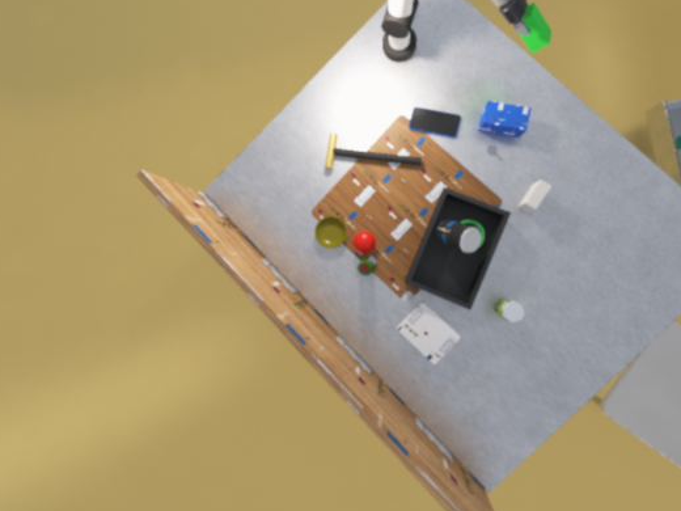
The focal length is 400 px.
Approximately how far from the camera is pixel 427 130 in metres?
1.24

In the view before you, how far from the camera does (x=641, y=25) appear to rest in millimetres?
1971

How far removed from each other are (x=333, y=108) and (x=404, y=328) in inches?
28.66

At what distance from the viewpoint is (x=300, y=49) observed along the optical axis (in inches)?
86.99

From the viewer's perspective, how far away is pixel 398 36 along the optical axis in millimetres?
1129

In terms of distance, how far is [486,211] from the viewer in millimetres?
1183

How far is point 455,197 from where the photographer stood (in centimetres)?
116.7

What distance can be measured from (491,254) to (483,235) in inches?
3.04

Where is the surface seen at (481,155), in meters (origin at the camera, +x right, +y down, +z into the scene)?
(0.433, -0.307, 1.221)

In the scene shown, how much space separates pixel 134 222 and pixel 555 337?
2179 mm

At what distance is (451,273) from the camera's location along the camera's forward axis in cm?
122.1

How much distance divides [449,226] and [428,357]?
1.275 feet

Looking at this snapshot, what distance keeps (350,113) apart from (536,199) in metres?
0.62

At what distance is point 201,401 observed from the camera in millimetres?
2232

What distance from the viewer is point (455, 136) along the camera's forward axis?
122.5cm

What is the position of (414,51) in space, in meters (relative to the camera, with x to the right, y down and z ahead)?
(0.234, -0.641, 1.249)

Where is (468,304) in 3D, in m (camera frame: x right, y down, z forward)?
(0.364, 0.139, 1.142)

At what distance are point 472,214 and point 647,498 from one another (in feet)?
5.91
